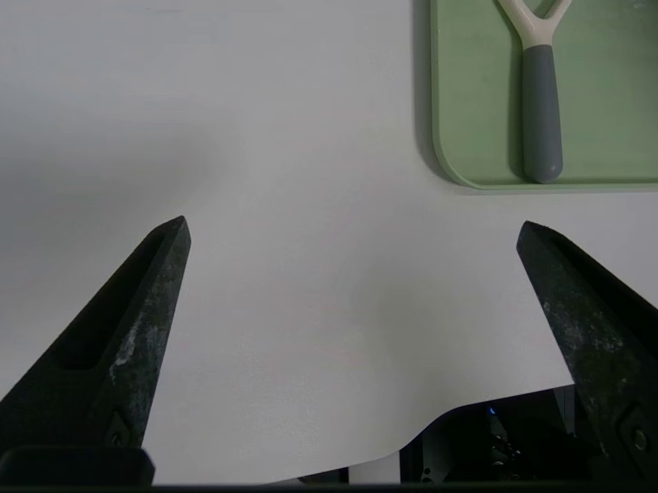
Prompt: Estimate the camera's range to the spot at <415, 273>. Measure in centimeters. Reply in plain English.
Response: About 27.5 cm.

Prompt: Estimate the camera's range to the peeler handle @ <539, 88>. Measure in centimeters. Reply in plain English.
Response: About 27.7 cm.

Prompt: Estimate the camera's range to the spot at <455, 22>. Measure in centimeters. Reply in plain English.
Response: About 27.3 cm.

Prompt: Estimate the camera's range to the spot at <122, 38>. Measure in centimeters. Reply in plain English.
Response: About 21.6 cm.

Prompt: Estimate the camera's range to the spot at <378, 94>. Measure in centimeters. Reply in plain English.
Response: About 26.1 cm.

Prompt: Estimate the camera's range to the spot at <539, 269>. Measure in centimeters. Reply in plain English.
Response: About 11.4 cm.

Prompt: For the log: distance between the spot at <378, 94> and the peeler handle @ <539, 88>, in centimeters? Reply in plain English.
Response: It comes to 10.3 cm.

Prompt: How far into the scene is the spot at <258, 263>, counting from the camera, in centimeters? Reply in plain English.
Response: Around 24.3 cm.

